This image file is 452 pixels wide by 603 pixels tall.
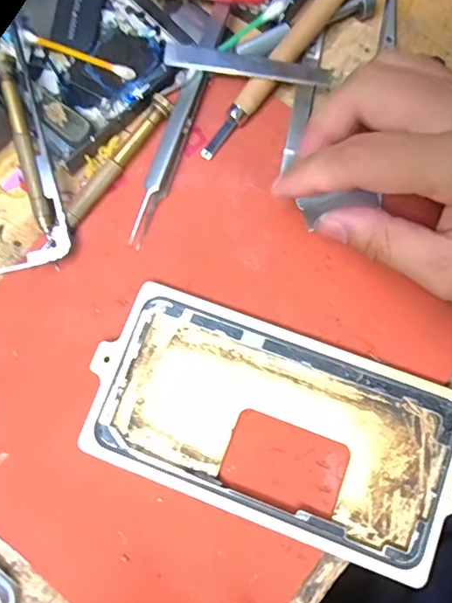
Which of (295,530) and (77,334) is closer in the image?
(295,530)

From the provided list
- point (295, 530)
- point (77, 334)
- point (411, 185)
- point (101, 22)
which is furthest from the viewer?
point (101, 22)

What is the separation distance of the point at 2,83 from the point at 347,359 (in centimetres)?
21.9

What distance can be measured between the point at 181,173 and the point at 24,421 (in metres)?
0.147

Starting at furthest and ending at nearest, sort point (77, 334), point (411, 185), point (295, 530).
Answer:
point (77, 334), point (295, 530), point (411, 185)

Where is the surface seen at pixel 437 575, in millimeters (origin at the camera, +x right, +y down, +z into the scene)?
(157, 203, 370)

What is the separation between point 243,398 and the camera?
23.6 centimetres

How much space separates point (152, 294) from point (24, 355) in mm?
72

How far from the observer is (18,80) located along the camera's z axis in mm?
253

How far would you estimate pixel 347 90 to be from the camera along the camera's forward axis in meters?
0.205

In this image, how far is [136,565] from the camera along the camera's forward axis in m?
0.226

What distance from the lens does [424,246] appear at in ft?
0.700

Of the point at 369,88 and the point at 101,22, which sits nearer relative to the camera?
the point at 369,88

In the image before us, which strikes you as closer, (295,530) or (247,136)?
(295,530)

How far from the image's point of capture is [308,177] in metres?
0.210

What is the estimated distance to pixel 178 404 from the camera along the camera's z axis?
0.779 feet

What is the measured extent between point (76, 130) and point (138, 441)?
161 mm

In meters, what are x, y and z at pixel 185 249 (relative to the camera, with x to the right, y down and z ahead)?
(-0.021, -0.027, 0.253)

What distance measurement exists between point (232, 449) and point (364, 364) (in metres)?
0.073

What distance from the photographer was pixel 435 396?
22.5cm

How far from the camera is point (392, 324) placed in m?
0.241

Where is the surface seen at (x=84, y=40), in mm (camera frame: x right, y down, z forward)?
(-78, -144, 272)

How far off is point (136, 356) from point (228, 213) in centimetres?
8.6
